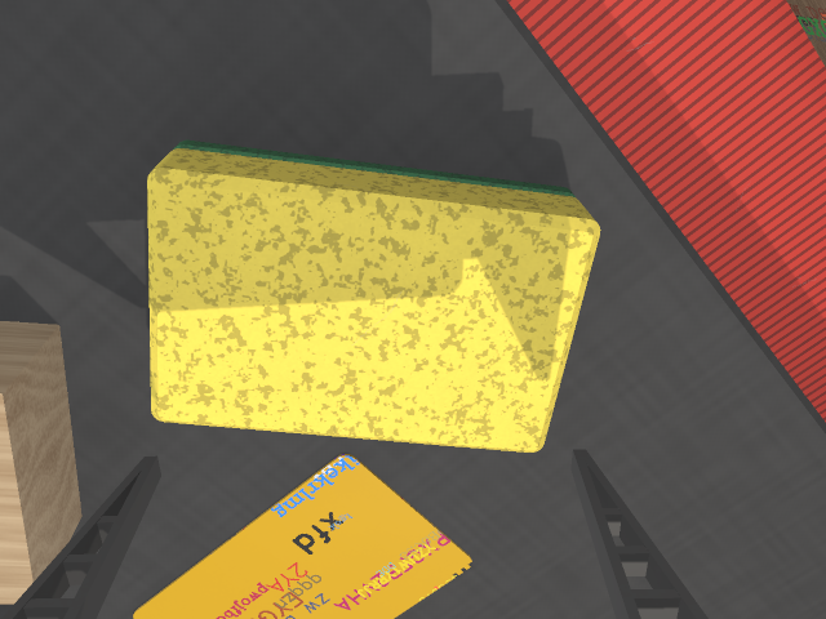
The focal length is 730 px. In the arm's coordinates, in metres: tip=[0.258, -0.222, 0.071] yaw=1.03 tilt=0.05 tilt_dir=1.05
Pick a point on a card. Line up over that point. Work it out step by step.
Card: pixel (319, 557)
Where the gripper would land: (366, 410)
Offset right in the image ≈ -0.016 m
Offset up in the image ≈ -0.064 m
Image right, in the arm's axes = (cos(yaw), sin(yaw)) = (cos(1.03), sin(1.03)) = (0.515, 0.857)
Image up, in the arm's axes = (-sin(yaw), cos(yaw)) = (-0.857, 0.515)
Move = offset right × image right + offset up × image up = -0.016 × (0.515, 0.857) + (-0.064) × (-0.857, 0.515) = (0.047, -0.047) m
New position = tip + move = (0.258, -0.222) + (0.047, -0.047) = (0.305, -0.269) m
Distance to move = √(0.047² + (-0.047)²) = 0.066 m
Lined up already (within 0.02 m)? 0.066 ≥ 0.02, so no
